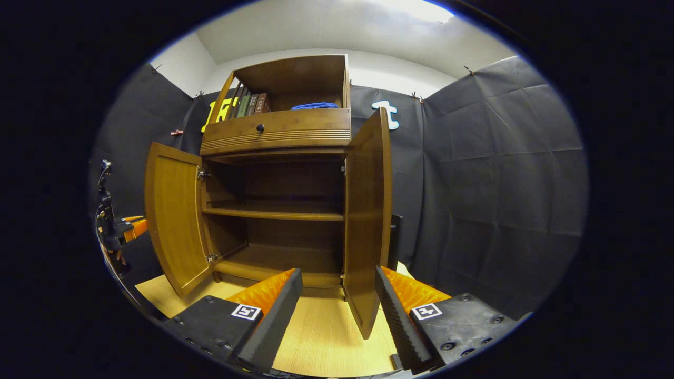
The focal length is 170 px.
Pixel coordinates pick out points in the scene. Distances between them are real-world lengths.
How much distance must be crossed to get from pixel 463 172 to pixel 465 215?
280 mm

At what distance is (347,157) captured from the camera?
461mm

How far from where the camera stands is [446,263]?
852 millimetres

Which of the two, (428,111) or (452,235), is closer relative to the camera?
(452,235)

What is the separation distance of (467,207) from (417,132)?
755 mm

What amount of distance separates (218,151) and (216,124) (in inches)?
5.64

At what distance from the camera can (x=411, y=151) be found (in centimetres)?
114.4

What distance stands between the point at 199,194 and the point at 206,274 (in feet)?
1.165

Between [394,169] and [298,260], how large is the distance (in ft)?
2.990

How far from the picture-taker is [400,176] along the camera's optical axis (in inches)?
45.35

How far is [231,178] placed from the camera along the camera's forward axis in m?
0.697

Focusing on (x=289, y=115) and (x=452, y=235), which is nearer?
(x=289, y=115)

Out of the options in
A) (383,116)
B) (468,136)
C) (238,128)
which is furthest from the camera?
(468,136)

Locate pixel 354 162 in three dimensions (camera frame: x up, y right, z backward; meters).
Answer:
(0.081, 0.038, -0.386)

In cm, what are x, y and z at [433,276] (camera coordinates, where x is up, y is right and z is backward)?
(-68.7, 69.9, -94.8)

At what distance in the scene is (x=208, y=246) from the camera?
1.602 feet

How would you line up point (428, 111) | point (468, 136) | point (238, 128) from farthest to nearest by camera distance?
point (428, 111)
point (468, 136)
point (238, 128)

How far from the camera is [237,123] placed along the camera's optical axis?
0.479 meters

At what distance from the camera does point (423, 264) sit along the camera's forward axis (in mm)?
1094

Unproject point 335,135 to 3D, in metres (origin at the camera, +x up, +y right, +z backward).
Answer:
(0.200, -0.008, -0.483)

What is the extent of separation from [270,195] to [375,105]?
1059 millimetres

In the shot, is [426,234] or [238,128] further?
[426,234]

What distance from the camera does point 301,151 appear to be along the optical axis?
0.495 meters
